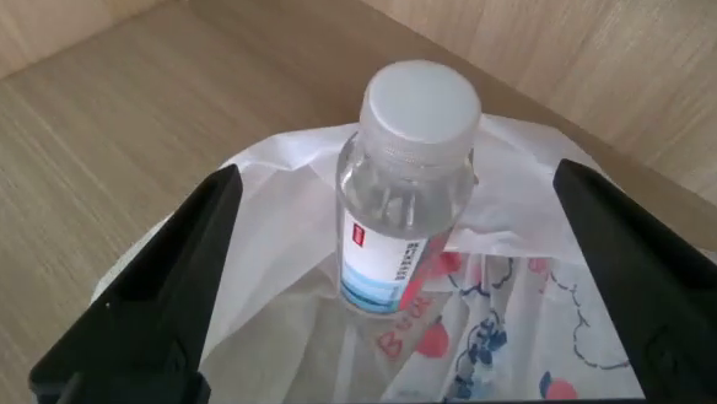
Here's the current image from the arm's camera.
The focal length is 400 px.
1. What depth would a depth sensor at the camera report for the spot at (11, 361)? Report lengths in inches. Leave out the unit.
10
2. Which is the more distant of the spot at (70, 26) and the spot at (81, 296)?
spot at (70, 26)
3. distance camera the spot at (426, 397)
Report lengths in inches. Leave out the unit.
10
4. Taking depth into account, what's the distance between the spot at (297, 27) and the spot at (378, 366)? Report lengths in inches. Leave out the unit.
15
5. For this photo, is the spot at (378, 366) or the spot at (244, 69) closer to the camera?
spot at (378, 366)
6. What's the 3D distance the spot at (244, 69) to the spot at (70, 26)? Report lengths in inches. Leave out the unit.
7
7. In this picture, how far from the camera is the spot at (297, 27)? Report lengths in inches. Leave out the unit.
18
